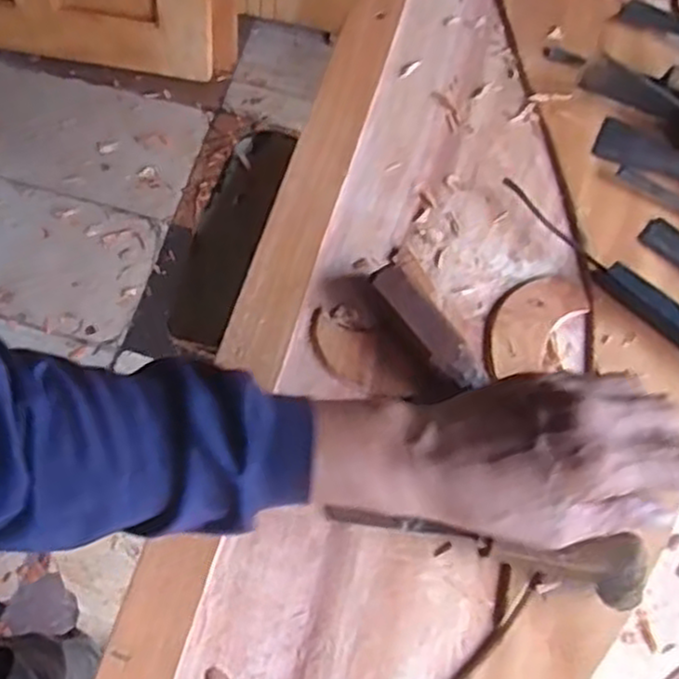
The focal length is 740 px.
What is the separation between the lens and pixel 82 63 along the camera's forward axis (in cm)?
163.0

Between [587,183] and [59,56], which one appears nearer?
[587,183]

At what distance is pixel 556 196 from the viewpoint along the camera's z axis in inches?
22.79

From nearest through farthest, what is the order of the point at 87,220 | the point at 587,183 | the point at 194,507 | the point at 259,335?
1. the point at 194,507
2. the point at 259,335
3. the point at 587,183
4. the point at 87,220

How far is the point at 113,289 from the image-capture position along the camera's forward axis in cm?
148.6

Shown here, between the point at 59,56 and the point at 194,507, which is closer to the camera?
the point at 194,507

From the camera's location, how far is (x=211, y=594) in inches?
17.70

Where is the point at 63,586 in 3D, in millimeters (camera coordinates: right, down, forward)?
(-492, 440, 1267)

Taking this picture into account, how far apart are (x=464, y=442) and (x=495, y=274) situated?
19.4 centimetres

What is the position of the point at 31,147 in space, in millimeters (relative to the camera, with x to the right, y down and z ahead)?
(-679, -423, 1553)

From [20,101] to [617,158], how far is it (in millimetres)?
1417

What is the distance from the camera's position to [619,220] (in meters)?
0.568

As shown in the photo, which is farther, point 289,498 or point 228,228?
point 228,228

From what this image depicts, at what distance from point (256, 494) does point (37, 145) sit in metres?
1.414

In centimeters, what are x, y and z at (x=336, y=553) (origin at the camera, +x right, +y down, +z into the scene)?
(-0.4, 13.4, 46.9)

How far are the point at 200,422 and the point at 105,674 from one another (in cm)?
17.6

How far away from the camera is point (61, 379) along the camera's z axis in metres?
0.369

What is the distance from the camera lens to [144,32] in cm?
157.2

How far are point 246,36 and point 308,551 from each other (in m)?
1.485

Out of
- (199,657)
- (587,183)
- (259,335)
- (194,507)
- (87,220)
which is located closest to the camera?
(194,507)

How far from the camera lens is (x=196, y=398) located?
15.07 inches

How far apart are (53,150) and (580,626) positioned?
1.457 m

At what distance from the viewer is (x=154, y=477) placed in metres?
0.378
